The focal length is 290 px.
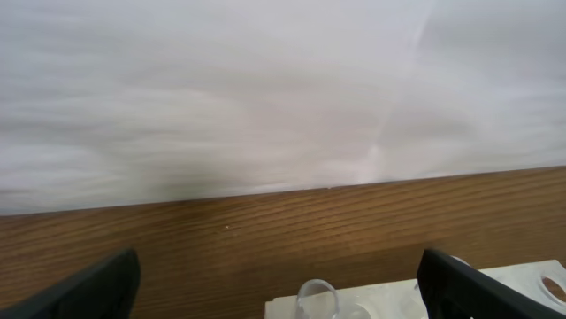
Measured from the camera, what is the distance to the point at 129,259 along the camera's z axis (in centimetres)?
9.2

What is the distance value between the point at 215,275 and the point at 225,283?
1.2 centimetres

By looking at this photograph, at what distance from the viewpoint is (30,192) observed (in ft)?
0.86

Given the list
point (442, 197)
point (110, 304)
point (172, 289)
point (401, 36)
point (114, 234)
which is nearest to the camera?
point (110, 304)

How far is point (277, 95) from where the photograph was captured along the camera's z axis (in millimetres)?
233

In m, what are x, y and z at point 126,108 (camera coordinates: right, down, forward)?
(-0.116, -0.040, 0.219)

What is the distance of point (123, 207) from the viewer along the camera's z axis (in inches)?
11.59

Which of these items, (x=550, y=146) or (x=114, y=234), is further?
(x=550, y=146)

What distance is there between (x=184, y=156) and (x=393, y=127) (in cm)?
20.2

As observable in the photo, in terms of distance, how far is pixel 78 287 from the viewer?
7.0 cm

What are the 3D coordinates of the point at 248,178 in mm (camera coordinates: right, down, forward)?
(-30, 19, 298)

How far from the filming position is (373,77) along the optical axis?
0.24m

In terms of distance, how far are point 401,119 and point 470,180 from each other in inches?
6.01

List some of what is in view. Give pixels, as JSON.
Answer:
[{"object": "clear test tube", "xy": [316, 293]}]

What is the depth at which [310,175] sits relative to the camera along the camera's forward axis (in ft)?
1.01

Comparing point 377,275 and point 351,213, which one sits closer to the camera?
point 377,275

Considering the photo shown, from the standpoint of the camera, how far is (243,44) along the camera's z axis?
7.86 inches

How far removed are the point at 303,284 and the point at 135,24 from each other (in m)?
0.23
